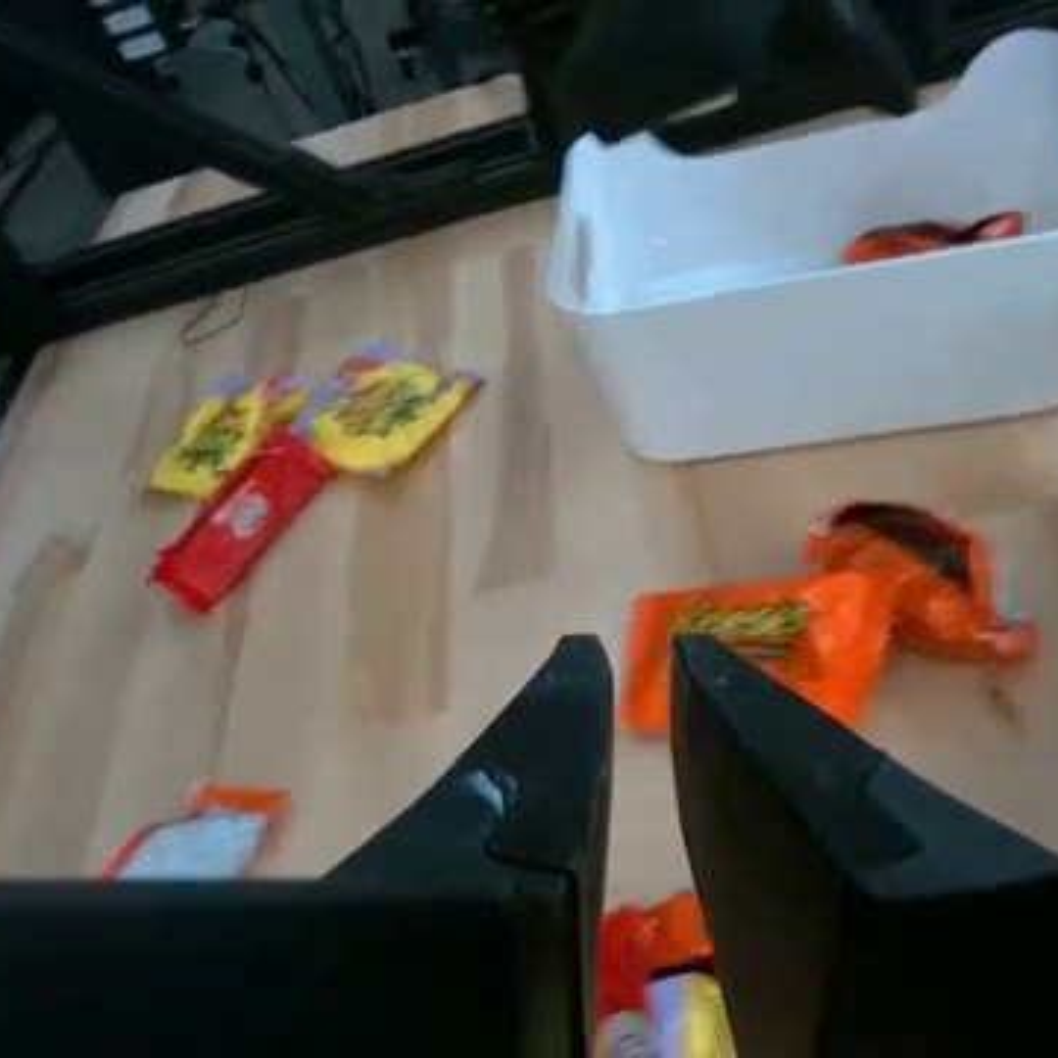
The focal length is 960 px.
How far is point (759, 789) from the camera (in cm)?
7.9
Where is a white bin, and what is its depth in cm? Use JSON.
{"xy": [765, 348], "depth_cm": 32.6}
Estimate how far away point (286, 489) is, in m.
0.414
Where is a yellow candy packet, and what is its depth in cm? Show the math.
Location: (224, 430)
Opposite edges: (163, 488), (279, 376)
Size in the image = √((279 - 163)² + (488 - 376)²) = 161 px
Physical size ≈ 7.6 cm
Depth = focal length × physical size / size in the image = 960 × 7.6 / 161 = 45.3 cm
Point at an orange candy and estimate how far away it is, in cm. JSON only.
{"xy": [803, 621], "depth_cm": 28.7}
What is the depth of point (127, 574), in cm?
42.5
